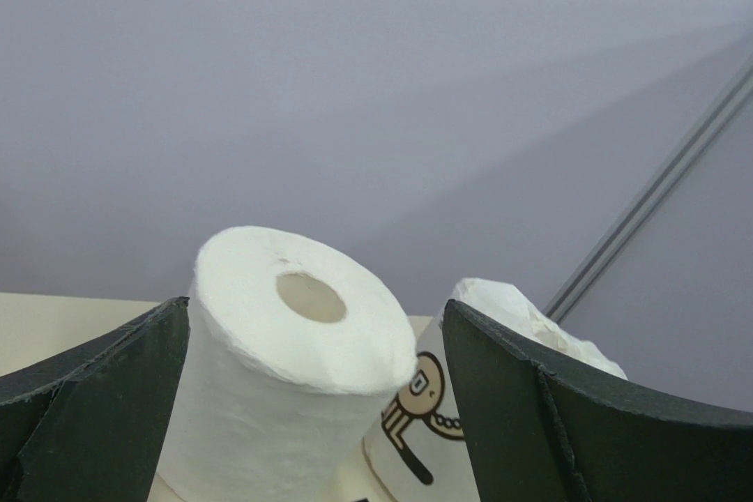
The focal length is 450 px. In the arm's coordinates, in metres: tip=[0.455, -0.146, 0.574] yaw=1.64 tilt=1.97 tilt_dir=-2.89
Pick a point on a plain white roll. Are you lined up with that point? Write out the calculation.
Plain white roll: pixel (300, 363)
Where the gripper would land if it went straight down: (277, 386)
Offset right in the picture ≈ 0.007 m
Offset up in the picture ≈ 0.013 m
Picture right, in the arm's axes = (cos(yaw), sin(yaw)) = (cos(1.64), sin(1.64)) = (-0.069, 0.998)
Picture up, in the arm's axes = (-sin(yaw), cos(yaw)) = (-0.998, -0.069)
Move = offset right × picture right + offset up × picture up = 0.007 × (-0.069, 0.998) + 0.013 × (-0.998, -0.069) = (-0.013, 0.006) m
Goal = tip + move = (0.455, -0.146) + (-0.013, 0.006) = (0.442, -0.140) m
Distance to move = √((-0.013)² + 0.006²) = 0.014 m
Lined up (within 0.02 m)? 0.014 < 0.02, so yes
